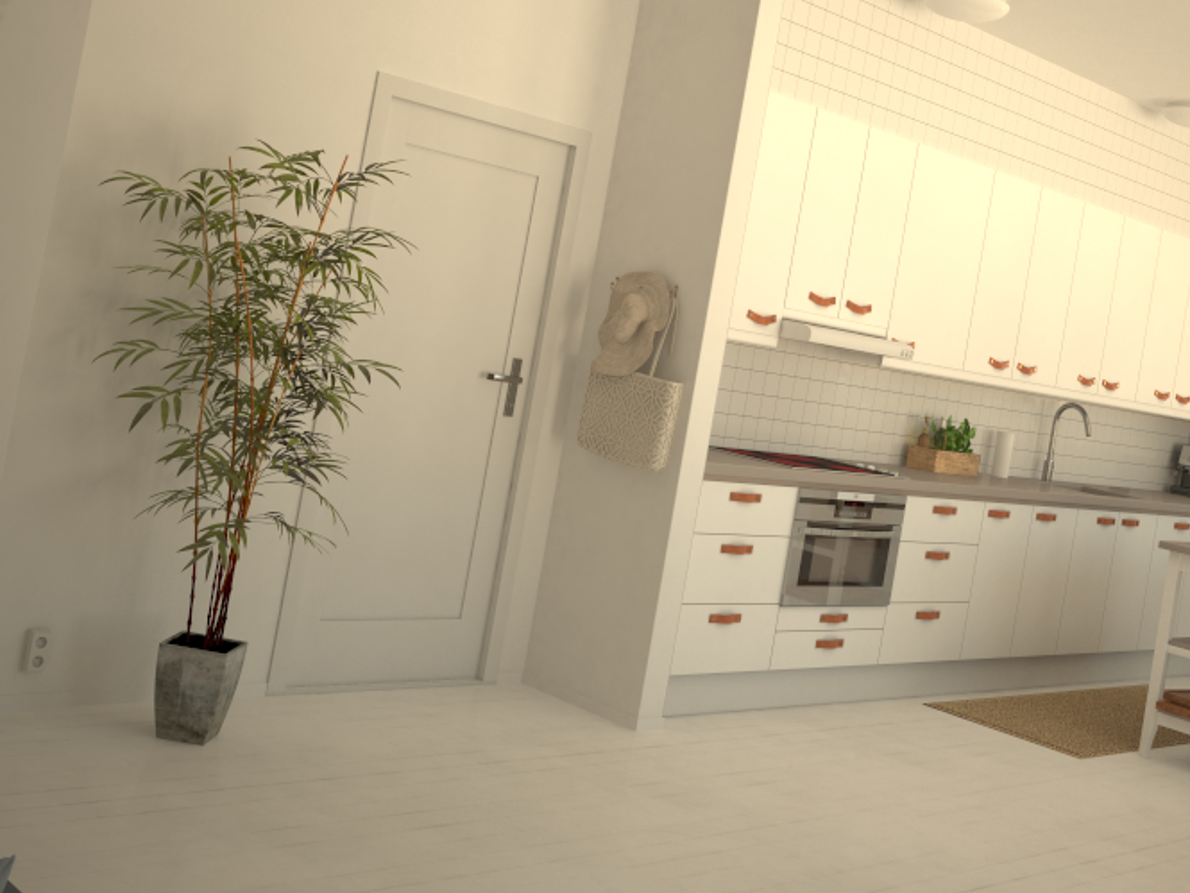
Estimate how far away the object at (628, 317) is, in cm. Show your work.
Endpoints: (649, 271), (617, 376)
Physical span ~ 38.8 cm
Apparent span = sqrt((649 - 617)**2 + (376 - 271)**2) = 110 px
Focal length ~ 1590 px
Distance = focal length * physical span / apparent span = 1590 * 38.8 / 110 = 560.8 cm
